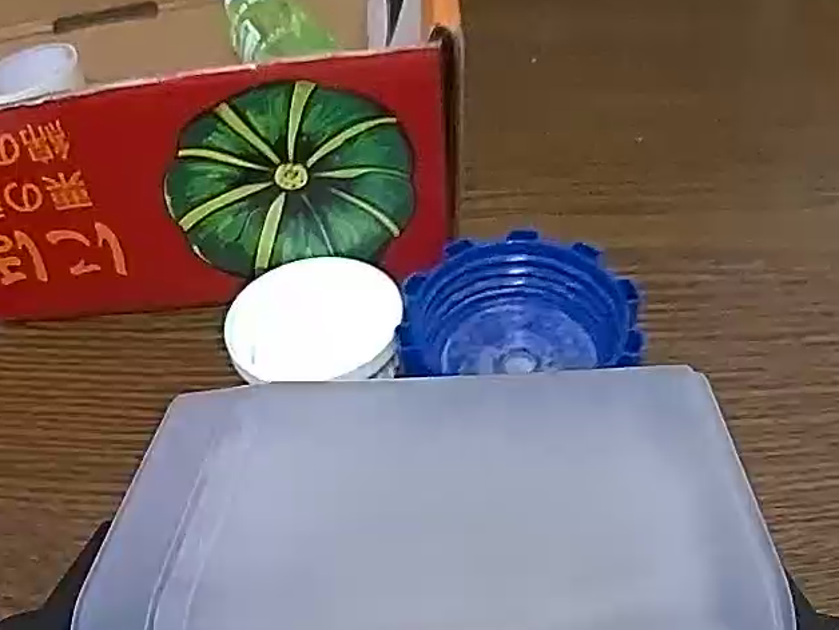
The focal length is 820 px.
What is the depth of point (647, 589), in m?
0.083
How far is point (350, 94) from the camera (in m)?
0.167
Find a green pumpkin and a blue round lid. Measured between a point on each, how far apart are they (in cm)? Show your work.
Green pumpkin: at (290, 169), depth ≈ 17.9 cm
Blue round lid: at (520, 301), depth ≈ 18.3 cm
Offset across the image ≈ 5.9 cm
Depth offset = 18.3 - 17.9 = 0.4 cm
Straight-line distance = √(offset across the image² + depth offset²) = √(5.9² + 0.4²) = 5.9 cm
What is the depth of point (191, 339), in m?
0.203
